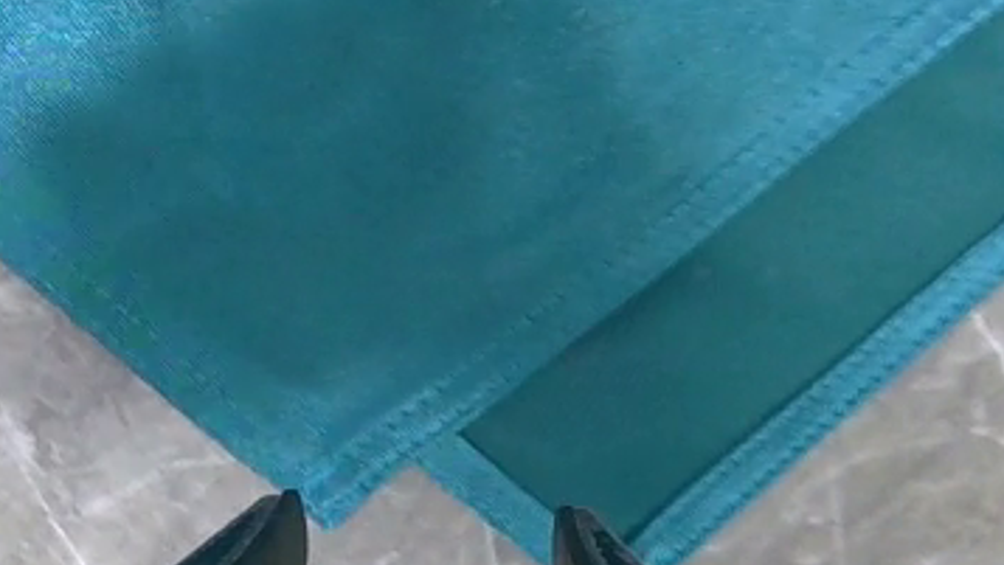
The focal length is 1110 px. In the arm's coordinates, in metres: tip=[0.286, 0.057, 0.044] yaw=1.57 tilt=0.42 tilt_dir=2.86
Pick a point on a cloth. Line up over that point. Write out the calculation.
Cloth: pixel (521, 105)
Going straight down, the gripper lands at: (412, 420)
Offset right in the picture ≈ 0.016 m
Offset up in the picture ≈ 0.049 m
Picture right, in the arm's axes = (cos(yaw), sin(yaw)) = (cos(1.57), sin(1.57)) = (0.001, 1.000)
Picture up, in the arm's axes = (-sin(yaw), cos(yaw)) = (-1.000, 0.001)
Move = offset right × picture right + offset up × picture up = 0.016 × (0.001, 1.000) + 0.049 × (-1.000, 0.001) = (-0.049, 0.016) m
New position = tip + move = (0.286, 0.057) + (-0.049, 0.016) = (0.237, 0.073) m
Distance to move = √((-0.049)² + 0.016²) = 0.052 m
Already lined up (within 0.02 m)? 0.052 ≥ 0.02, so no
